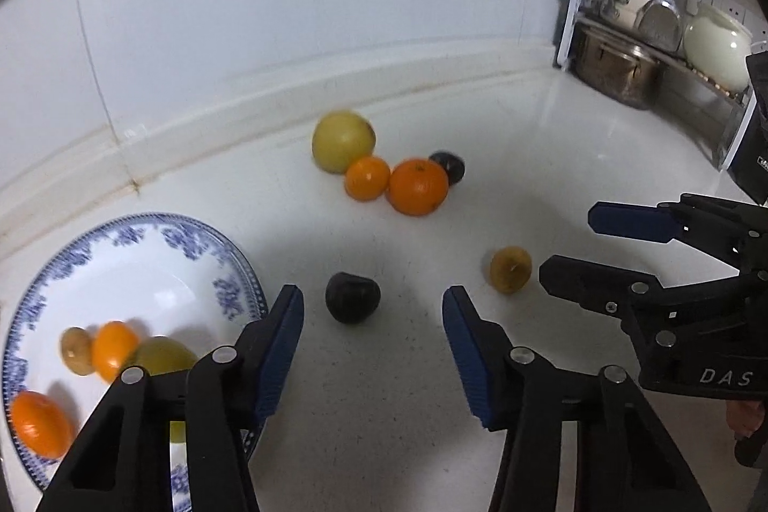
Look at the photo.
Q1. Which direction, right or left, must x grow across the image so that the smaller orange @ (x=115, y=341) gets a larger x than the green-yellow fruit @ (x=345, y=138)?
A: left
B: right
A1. A

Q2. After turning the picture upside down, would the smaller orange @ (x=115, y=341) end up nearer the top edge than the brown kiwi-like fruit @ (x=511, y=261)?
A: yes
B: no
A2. A

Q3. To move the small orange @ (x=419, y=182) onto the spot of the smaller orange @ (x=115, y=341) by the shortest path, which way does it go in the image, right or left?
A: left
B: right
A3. A

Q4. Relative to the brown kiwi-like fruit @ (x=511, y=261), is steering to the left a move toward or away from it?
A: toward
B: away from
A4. B

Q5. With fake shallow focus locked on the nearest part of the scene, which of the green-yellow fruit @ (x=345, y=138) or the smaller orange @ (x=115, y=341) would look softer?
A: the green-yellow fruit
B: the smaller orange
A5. A

